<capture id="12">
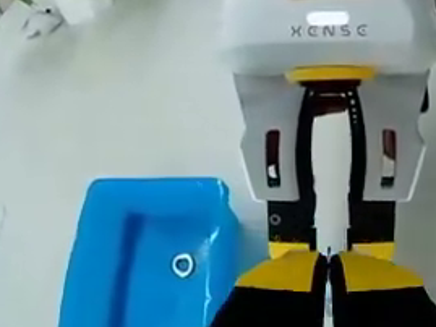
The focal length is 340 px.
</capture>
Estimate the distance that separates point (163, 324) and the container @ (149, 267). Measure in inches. 1.9
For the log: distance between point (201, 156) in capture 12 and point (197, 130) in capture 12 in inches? 1.3
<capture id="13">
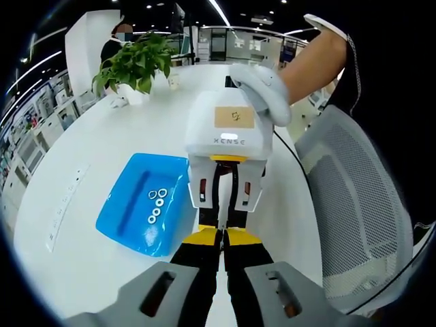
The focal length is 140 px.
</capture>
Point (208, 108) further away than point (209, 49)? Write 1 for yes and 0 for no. 0
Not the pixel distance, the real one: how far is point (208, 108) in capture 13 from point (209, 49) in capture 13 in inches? 247.8
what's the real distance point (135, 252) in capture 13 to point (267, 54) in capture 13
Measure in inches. 241.6
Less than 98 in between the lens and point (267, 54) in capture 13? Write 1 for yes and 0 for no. 0
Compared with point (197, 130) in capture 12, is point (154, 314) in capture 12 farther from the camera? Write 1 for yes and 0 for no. 0
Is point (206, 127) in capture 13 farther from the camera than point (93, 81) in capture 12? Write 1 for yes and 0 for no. 0
